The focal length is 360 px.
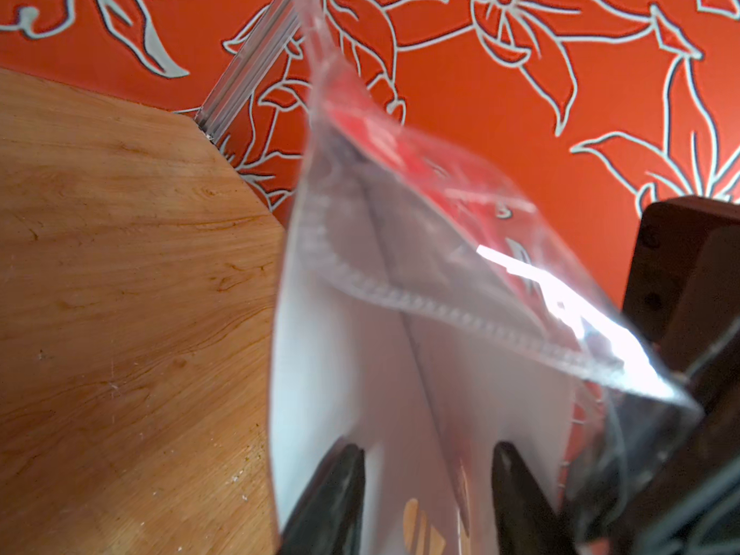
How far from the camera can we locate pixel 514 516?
73mm

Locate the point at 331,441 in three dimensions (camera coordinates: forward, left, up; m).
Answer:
(0.101, 0.009, -0.040)

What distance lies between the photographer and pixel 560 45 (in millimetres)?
451

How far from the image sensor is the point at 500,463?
8.6 cm

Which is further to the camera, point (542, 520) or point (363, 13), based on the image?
point (363, 13)

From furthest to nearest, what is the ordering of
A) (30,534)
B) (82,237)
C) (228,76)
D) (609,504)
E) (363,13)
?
1. (228,76)
2. (363,13)
3. (82,237)
4. (30,534)
5. (609,504)

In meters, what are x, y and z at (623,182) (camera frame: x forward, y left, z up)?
(0.449, -0.353, 0.124)

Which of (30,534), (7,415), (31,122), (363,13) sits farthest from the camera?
(363,13)

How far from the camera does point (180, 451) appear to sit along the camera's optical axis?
280 millimetres

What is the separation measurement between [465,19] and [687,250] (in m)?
0.53

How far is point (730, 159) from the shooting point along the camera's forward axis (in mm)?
392

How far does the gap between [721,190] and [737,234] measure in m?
0.49

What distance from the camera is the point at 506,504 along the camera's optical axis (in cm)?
7.7

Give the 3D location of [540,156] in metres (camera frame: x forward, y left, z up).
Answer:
(0.488, -0.250, 0.166)

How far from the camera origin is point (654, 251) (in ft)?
0.35

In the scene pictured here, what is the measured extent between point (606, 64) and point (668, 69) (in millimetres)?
76

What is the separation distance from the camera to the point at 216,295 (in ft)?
1.30

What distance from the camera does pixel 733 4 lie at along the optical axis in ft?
1.20

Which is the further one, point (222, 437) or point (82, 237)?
point (82, 237)

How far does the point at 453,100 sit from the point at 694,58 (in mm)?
317

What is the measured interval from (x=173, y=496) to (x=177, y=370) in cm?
8.8

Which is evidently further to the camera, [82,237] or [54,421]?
[82,237]

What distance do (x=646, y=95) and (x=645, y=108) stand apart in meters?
0.01
